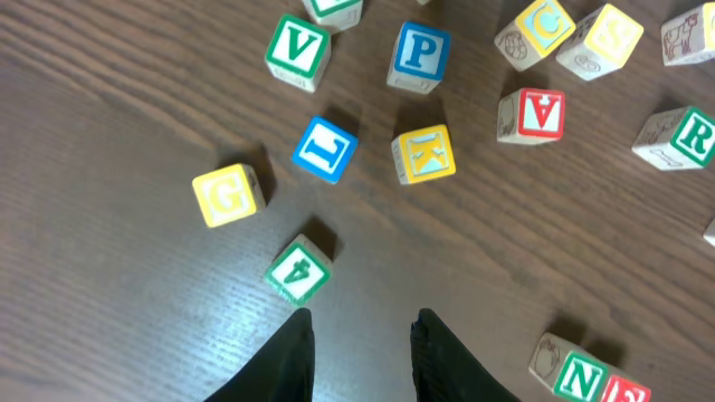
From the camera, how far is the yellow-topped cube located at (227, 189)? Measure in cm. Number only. 21.0
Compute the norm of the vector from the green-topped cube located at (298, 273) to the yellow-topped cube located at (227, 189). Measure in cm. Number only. 6.4
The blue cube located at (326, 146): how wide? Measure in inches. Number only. 1.2
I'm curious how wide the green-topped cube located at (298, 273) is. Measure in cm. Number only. 3.4
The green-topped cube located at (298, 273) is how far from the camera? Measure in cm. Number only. 21.5
